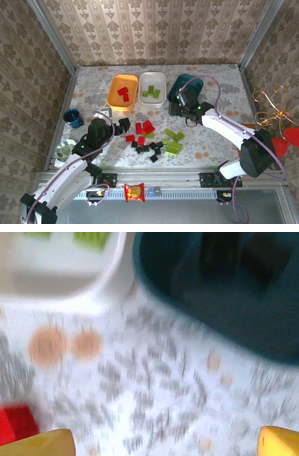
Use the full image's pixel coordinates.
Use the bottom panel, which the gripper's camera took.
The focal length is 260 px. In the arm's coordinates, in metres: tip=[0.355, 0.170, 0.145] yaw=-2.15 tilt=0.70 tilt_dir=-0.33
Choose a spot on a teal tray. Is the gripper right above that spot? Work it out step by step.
Teal tray: at (228, 324)
Where the gripper would land: (196, 419)
Offset right in the picture ≈ 0.031 m
Offset up in the picture ≈ 0.078 m
Picture right, in the arm's axes = (cos(yaw), sin(yaw)) = (cos(-2.15), sin(-2.15)) = (-0.547, -0.837)
Picture up, in the arm's axes = (-sin(yaw), cos(yaw)) = (0.837, -0.547)
Move = offset right · picture right + offset up · picture up = 0.031 · (-0.547, -0.837) + 0.078 · (0.837, -0.547) = (0.048, -0.069) m
Target = tip + move = (0.355, 0.170) + (0.048, -0.069) = (0.403, 0.101) m
Distance to move = √(0.048² + (-0.069)²) = 0.084 m
Lined up (within 0.02 m)? 0.084 ≥ 0.02, so no
